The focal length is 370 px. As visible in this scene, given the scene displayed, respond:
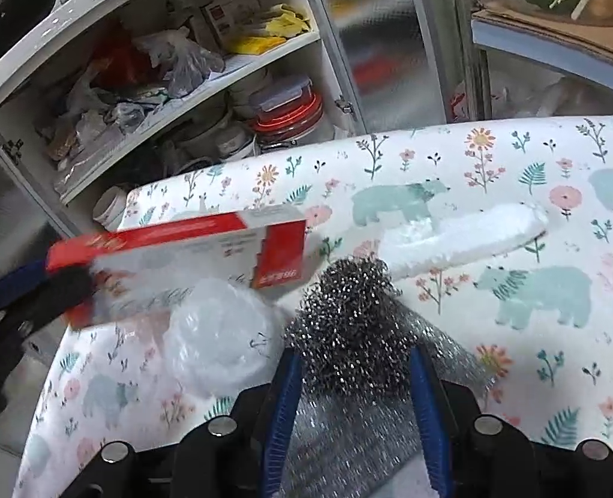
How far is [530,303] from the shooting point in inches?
6.50

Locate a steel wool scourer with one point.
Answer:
[352,327]

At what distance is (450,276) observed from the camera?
7.69 inches

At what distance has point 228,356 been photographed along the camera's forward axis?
0.531 feet

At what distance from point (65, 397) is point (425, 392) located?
29.7 cm

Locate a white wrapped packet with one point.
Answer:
(466, 238)

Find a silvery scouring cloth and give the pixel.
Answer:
(346, 447)

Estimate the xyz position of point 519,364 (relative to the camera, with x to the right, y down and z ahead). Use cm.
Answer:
(10.0, 5.6, 14.9)

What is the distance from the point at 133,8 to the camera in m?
0.880

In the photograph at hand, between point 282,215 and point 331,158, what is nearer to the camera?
point 282,215

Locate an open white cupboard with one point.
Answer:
(209, 64)

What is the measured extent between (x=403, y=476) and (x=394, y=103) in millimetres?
889

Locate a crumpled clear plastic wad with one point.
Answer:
(221, 339)

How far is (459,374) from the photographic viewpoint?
0.497ft

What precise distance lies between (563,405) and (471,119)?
1.655 feet

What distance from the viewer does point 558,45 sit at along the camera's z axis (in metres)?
0.291

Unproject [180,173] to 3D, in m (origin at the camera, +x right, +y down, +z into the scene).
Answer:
(-0.435, -0.256, 1.193)

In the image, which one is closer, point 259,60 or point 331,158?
point 331,158

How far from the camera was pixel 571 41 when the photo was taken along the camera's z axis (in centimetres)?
26.8

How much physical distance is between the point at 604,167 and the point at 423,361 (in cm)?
21.1

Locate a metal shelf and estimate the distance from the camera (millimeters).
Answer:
(592, 68), 266 millimeters

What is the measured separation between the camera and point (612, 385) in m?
0.119
